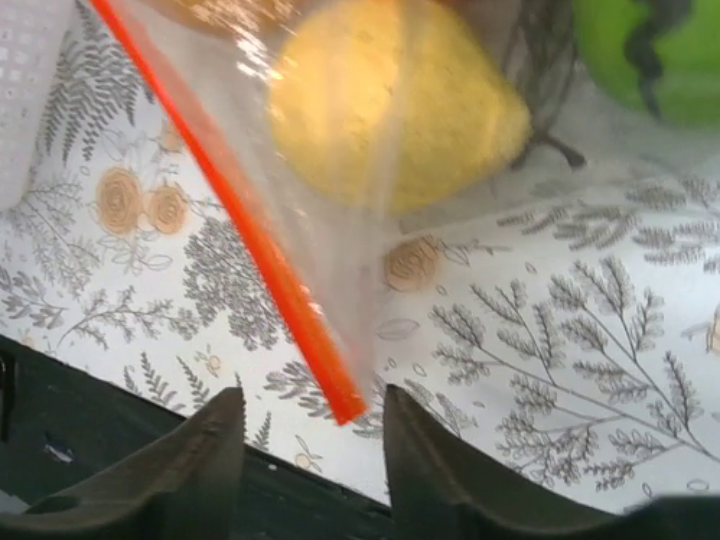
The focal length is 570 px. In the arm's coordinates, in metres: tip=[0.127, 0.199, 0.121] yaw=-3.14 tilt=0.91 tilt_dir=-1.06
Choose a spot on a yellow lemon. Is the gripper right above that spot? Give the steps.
Yellow lemon: at (377, 61)
Where the gripper would land: (452, 348)
Offset right in the image ≈ 0.000 m
Offset up in the image ≈ 0.096 m
Image right, in the arm's axes = (cos(yaw), sin(yaw)) = (cos(-3.14), sin(-3.14)) = (-1.000, -0.002)
Image up, in the arm's axes = (-sin(yaw), cos(yaw)) = (0.002, -1.000)
Move = offset right · image right + offset up · image up = 0.000 · (-1.000, -0.002) + 0.096 · (0.002, -1.000) = (0.000, -0.096) m
Target = tip + move = (0.127, 0.199) + (0.000, -0.096) = (0.127, 0.103) m
Length of the move = √(0.000² + (-0.096)²) = 0.096 m
Lined up (within 0.02 m)? 0.096 ≥ 0.02, so no
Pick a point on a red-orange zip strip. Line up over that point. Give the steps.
Red-orange zip strip: at (241, 202)
Where the gripper would land: (452, 348)
Offset right in the image ≈ -0.059 m
Offset up in the image ≈ 0.058 m
Image right, in the arm's axes = (cos(yaw), sin(yaw)) = (cos(-3.14), sin(-3.14)) = (-1.000, -0.002)
Image up, in the arm's axes = (-sin(yaw), cos(yaw)) = (0.002, -1.000)
Move = offset right · image right + offset up · image up = -0.059 · (-1.000, -0.002) + 0.058 · (0.002, -1.000) = (0.059, -0.058) m
Target = tip + move = (0.127, 0.199) + (0.059, -0.058) = (0.186, 0.141) m
Length of the move = √(0.059² + (-0.058)²) = 0.083 m
Already lined up (within 0.02 m)? 0.083 ≥ 0.02, so no
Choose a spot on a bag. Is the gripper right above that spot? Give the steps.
Bag: at (357, 113)
Where the gripper would land: (452, 348)
Offset right in the image ≈ -0.005 m
Offset up in the image ≈ 0.081 m
Image right, in the arm's axes = (cos(yaw), sin(yaw)) = (cos(-3.14), sin(-3.14)) = (-1.000, -0.002)
Image up, in the arm's axes = (-sin(yaw), cos(yaw)) = (0.002, -1.000)
Move = offset right · image right + offset up · image up = -0.005 · (-1.000, -0.002) + 0.081 · (0.002, -1.000) = (0.005, -0.081) m
Target = tip + move = (0.127, 0.199) + (0.005, -0.081) = (0.132, 0.118) m
Length of the move = √(0.005² + (-0.081)²) = 0.081 m
Lined up (within 0.02 m)? 0.081 ≥ 0.02, so no
